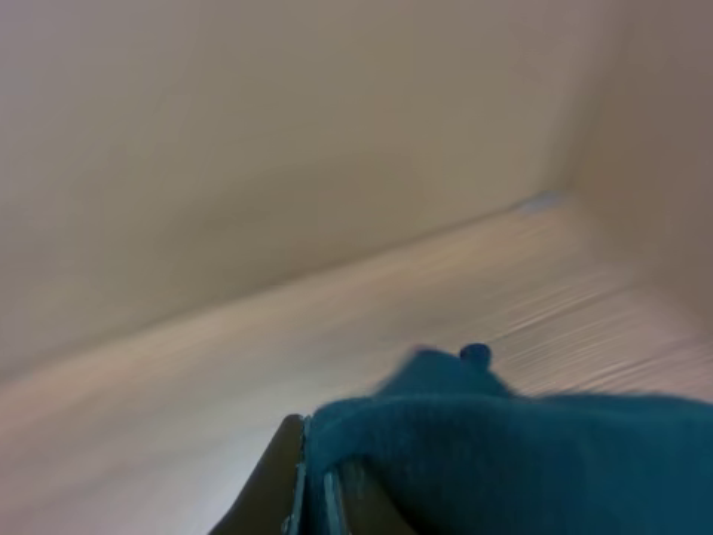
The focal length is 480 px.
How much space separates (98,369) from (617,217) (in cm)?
68.0

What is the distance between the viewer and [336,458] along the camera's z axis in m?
0.073

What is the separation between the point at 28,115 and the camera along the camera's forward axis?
1.162 feet

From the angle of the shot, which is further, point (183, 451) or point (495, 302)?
point (495, 302)

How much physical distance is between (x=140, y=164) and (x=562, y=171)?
0.560m

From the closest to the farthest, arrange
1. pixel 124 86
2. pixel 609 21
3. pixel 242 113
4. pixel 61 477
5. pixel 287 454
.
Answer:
pixel 287 454
pixel 124 86
pixel 242 113
pixel 61 477
pixel 609 21

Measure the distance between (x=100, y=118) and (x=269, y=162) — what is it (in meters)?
0.163

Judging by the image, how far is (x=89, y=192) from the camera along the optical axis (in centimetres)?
42.2

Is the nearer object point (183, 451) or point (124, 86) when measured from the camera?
point (124, 86)

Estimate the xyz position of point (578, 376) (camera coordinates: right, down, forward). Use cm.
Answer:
(24.0, 11.9, 54.7)

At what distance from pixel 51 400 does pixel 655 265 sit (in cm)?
74.5

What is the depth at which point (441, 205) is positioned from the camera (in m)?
0.654

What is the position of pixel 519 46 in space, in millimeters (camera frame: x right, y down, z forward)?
(168, -231, 516)

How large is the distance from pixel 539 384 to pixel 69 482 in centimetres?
50.7

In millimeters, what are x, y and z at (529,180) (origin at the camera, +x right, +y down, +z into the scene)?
(238, -121, 692)

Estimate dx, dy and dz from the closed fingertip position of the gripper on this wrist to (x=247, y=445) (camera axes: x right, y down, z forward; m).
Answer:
(-0.106, 0.151, 0.401)

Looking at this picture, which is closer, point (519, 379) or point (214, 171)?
point (214, 171)

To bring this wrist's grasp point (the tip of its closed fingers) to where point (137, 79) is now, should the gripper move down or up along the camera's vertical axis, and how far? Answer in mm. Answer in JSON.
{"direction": "up", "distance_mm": 186}

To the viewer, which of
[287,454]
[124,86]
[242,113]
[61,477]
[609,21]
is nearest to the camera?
[287,454]

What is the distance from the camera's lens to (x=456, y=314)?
1.948ft

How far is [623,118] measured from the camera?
592 mm

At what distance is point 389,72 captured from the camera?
1.548ft

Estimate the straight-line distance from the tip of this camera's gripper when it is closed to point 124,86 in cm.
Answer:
37.6

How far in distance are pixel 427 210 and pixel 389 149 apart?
13.0cm

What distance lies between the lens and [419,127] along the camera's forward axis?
537 mm

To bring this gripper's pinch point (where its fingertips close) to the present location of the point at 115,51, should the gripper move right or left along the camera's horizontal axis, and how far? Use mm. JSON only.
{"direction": "left", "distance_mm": 176}

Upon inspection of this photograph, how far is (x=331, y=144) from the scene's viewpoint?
50.5cm
